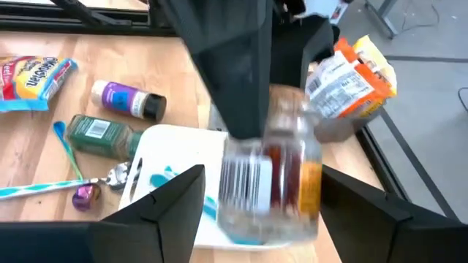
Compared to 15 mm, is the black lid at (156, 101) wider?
Yes.
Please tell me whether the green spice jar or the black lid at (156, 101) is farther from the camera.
The black lid.
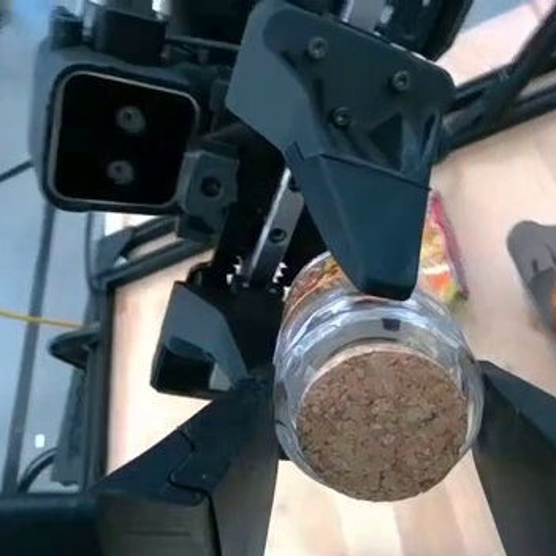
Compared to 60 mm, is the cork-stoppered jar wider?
No.
